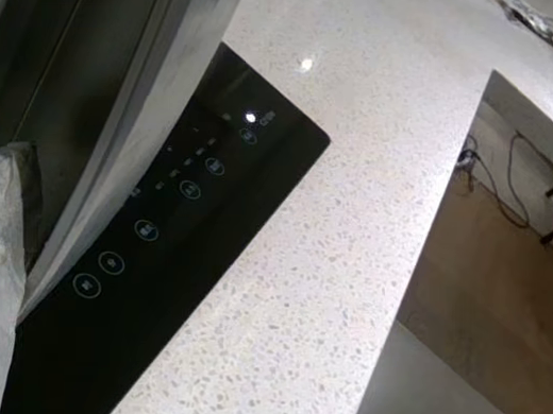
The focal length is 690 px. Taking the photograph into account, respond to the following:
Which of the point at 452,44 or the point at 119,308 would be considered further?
the point at 452,44

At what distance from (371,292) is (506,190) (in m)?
2.038

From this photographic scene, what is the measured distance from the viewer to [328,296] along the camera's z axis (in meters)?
0.367

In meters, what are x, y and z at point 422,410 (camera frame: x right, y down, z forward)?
(0.323, 0.450, 1.534)

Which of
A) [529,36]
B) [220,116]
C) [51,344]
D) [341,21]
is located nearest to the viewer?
[51,344]

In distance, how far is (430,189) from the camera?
0.505 m

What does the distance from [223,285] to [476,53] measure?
519mm

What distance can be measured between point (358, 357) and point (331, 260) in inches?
2.29

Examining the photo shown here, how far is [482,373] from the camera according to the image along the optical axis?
5.697ft

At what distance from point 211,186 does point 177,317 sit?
0.085 m

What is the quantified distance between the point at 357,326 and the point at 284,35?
0.243 meters

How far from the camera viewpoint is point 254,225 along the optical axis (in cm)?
36.2

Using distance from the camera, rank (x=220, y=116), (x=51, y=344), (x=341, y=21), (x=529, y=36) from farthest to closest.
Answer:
1. (x=529, y=36)
2. (x=341, y=21)
3. (x=220, y=116)
4. (x=51, y=344)

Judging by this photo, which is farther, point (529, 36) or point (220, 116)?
point (529, 36)

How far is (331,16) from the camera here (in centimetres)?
58.3

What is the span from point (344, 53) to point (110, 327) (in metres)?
0.349

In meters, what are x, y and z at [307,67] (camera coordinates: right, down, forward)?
(0.023, -0.102, 0.505)

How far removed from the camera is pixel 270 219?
0.377 meters

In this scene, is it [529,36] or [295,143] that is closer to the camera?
[295,143]

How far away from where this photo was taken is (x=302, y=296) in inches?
13.97

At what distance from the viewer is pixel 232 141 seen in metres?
0.389

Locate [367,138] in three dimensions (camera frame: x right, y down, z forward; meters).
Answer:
(0.064, -0.049, 0.494)

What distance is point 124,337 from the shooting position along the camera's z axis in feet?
0.902
